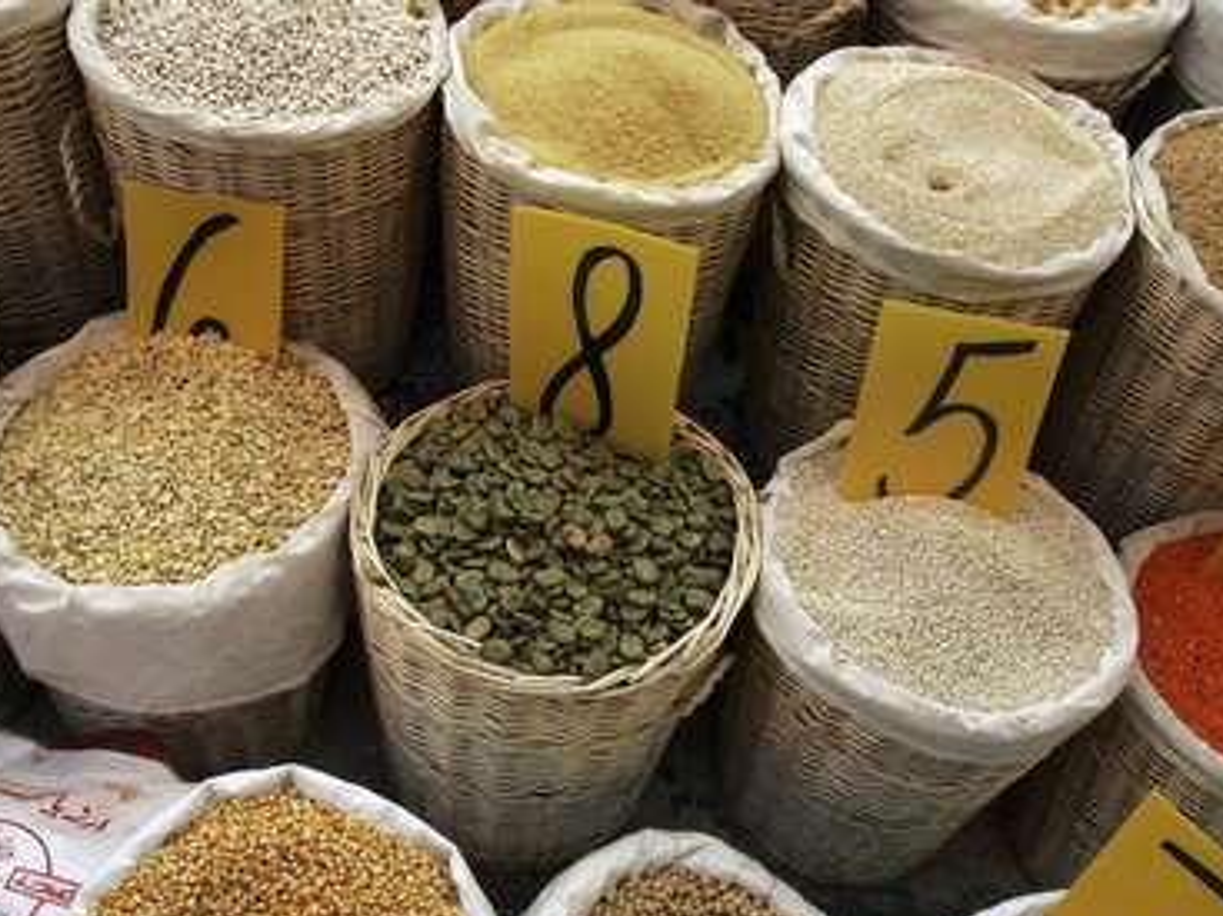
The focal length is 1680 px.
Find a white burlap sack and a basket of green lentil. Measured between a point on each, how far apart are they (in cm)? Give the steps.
White burlap sack: at (178, 617), depth ≈ 135.0 cm
Basket of green lentil: at (541, 617), depth ≈ 137.1 cm
Gap across the image ≈ 29.2 cm
Depth gap = 137.1 − 135.0 = 2.1 cm
Total distance = √(gap across the image² + depth gap²) = √(29.2² + 2.1²) = 29.3 cm
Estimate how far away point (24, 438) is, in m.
1.464
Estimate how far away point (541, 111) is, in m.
1.485
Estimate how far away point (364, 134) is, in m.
1.434
